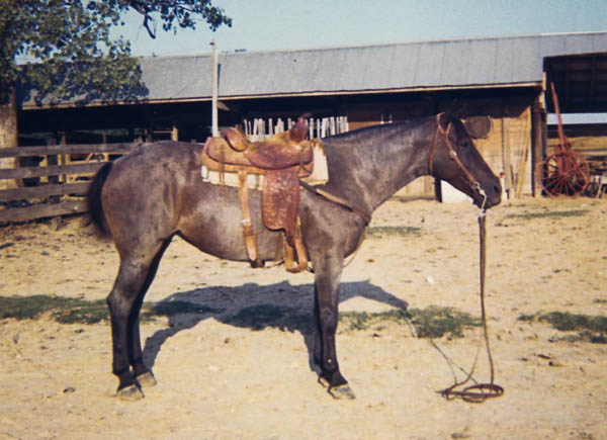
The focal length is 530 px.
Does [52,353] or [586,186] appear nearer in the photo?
[52,353]

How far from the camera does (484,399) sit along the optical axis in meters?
3.87

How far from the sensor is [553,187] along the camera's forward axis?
1706 cm

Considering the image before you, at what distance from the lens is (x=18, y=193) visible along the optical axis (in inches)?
451

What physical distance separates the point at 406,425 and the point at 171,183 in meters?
2.51

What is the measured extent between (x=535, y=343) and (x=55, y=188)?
11.0m

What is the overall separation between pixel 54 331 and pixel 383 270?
15.2 feet

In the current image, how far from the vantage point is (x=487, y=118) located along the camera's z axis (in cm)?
416

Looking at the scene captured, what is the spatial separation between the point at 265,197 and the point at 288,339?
1863 millimetres

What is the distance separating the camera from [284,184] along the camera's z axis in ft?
13.7

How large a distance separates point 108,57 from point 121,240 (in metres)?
16.6

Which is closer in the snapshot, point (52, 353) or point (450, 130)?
point (450, 130)

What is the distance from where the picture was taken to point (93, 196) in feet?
14.5

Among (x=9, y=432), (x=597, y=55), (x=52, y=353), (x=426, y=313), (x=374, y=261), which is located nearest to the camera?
(x=9, y=432)

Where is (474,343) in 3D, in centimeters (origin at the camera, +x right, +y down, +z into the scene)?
(164, 118, 507)

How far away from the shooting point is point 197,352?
16.7 feet

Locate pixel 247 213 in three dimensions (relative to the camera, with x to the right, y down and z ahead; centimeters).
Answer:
(-45, -5, 420)

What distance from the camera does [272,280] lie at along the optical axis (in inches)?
309

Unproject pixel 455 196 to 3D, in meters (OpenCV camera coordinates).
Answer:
(4.77, -0.73, 16.59)

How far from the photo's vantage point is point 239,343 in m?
5.30

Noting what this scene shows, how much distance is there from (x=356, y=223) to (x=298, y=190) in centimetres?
53

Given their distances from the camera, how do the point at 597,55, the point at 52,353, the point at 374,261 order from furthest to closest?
the point at 597,55 > the point at 374,261 > the point at 52,353

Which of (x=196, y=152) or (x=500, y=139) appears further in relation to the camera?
(x=500, y=139)
